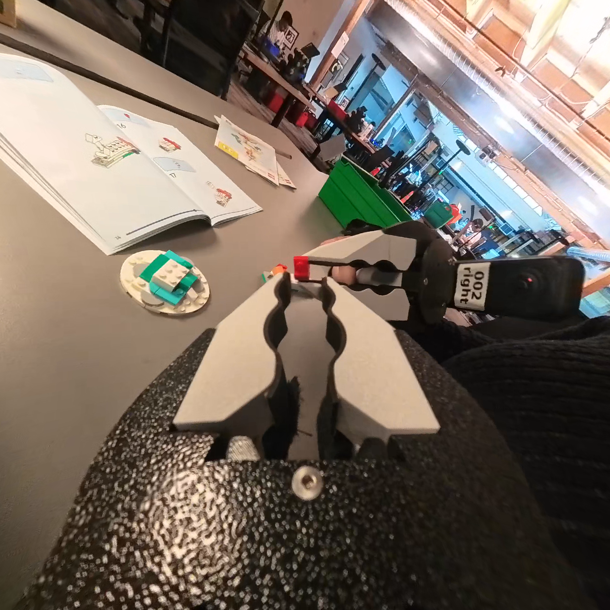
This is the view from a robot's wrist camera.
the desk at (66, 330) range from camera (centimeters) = 14.5
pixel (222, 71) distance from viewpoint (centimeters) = 181.4
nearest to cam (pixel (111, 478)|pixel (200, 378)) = pixel (111, 478)
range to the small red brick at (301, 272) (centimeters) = 14.5
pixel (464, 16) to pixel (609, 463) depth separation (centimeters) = 418.2
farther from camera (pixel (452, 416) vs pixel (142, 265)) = pixel (142, 265)
